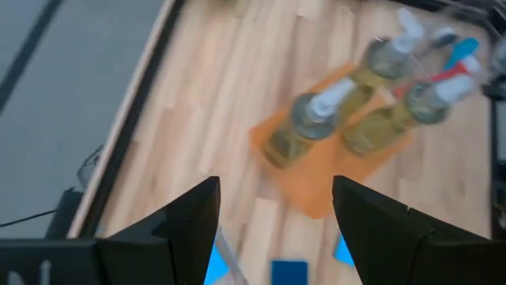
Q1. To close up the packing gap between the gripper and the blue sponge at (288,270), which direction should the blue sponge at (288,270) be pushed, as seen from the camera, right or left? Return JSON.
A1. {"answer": "left"}

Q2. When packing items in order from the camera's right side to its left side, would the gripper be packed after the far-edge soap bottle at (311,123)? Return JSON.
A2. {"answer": "yes"}

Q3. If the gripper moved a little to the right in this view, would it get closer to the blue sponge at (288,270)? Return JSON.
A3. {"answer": "yes"}

